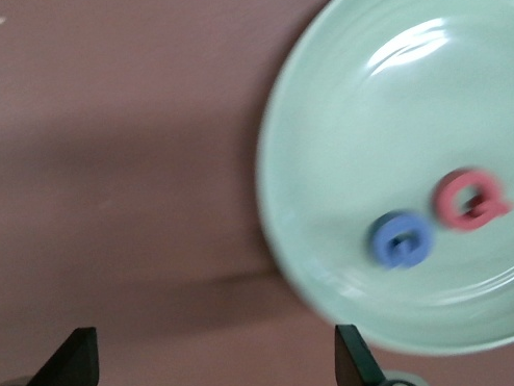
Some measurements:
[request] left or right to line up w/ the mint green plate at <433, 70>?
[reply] right
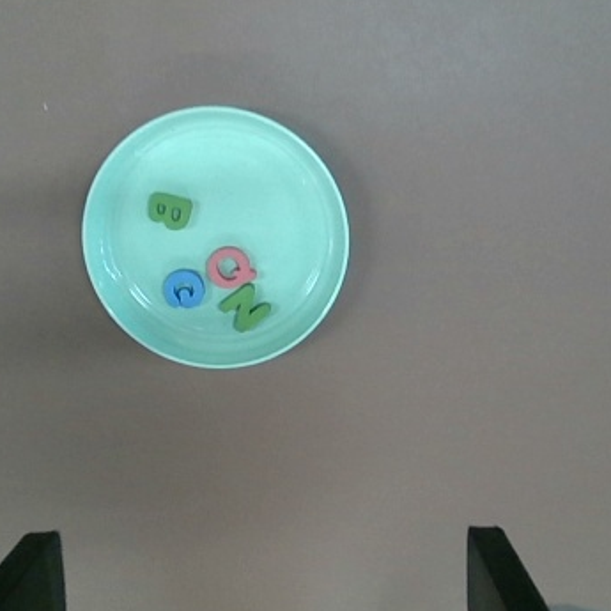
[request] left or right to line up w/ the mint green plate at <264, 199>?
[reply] left
